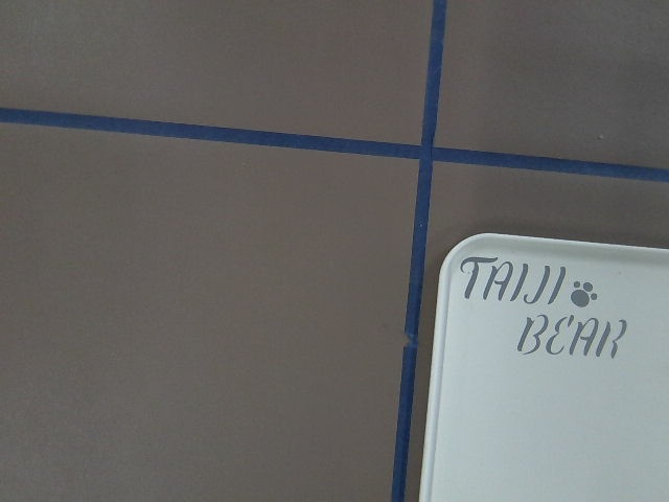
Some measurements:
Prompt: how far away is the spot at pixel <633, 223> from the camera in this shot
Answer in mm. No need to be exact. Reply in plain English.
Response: Looking through the camera, the spot at pixel <633, 223> is about 361 mm away.

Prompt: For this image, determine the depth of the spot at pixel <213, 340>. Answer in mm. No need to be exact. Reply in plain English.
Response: From the lens, the spot at pixel <213, 340> is about 350 mm away.

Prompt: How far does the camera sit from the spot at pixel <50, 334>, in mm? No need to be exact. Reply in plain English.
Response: The camera is separated from the spot at pixel <50, 334> by 345 mm.

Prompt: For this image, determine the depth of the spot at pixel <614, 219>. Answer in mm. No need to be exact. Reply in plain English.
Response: The camera is separated from the spot at pixel <614, 219> by 360 mm.

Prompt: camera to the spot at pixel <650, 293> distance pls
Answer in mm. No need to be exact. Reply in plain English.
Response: The spot at pixel <650, 293> sits 362 mm from the camera.

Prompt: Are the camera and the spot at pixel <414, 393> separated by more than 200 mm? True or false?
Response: True

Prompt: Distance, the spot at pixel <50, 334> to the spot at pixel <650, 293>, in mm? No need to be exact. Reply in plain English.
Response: A string stretched from the spot at pixel <50, 334> to the spot at pixel <650, 293> would measure 439 mm.

